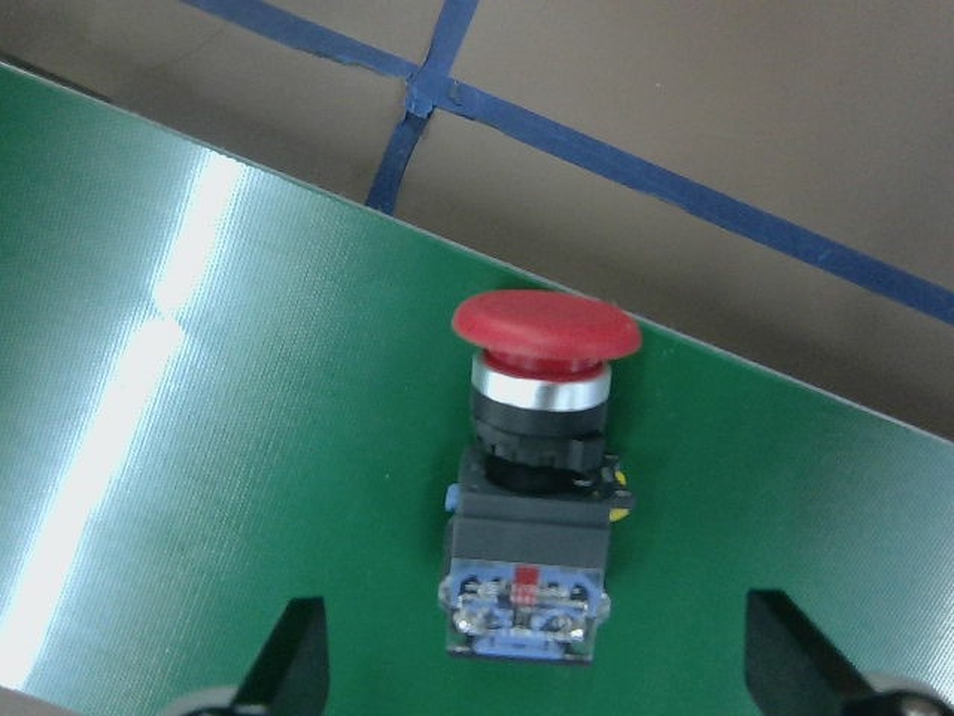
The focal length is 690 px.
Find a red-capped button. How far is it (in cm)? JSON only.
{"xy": [534, 334], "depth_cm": 14.4}
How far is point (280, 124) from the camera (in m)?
0.229
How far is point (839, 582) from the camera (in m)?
0.176
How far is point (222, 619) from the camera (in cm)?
17.9
